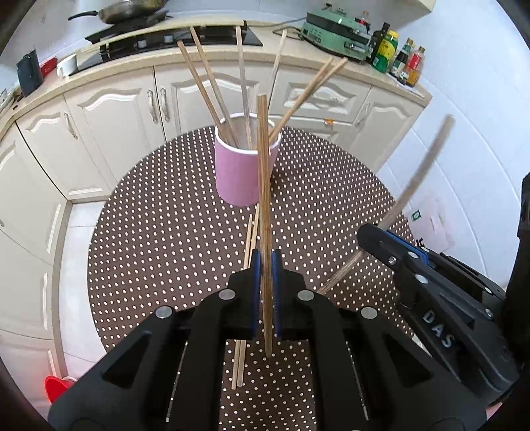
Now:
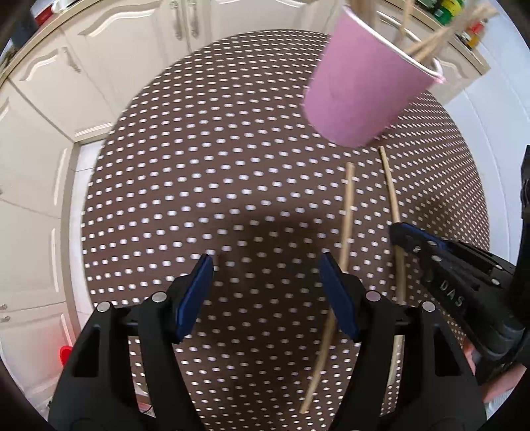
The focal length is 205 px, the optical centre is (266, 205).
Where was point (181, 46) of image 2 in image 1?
[157, 128]
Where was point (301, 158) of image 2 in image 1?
[213, 216]
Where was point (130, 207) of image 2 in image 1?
[121, 243]
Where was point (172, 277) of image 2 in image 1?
[140, 281]
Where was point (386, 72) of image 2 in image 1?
[236, 162]
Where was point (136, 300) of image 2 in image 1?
[119, 294]
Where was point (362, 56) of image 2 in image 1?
[224, 156]
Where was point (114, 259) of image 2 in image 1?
[109, 271]
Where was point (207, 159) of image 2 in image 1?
[162, 219]
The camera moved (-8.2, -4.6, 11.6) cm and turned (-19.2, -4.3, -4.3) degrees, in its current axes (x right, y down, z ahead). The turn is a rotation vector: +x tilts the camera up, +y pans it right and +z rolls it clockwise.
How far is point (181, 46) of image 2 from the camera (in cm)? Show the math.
Same point in image 1: (157, 128)
Lens distortion: too large to triangulate
Depth ≈ 44.3 cm
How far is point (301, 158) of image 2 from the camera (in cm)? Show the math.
Same point in image 1: (213, 216)
Lens distortion: small
Without the rotation = (213, 216) rotated by (19.2, 4.3, 4.3) degrees = (229, 143)
Parallax in x = 229 − 301 = -72 px
Pixels from centre = 229 − 266 = -37 px
Depth = (focal length × move right − pixels from centre × move ahead) / parallax = (205 × (-8.2) − (-37) × 11.6) / (-72) = (-1681 − (-429.2)) / (-72) = -1251.8 / (-72) = 17.4 cm
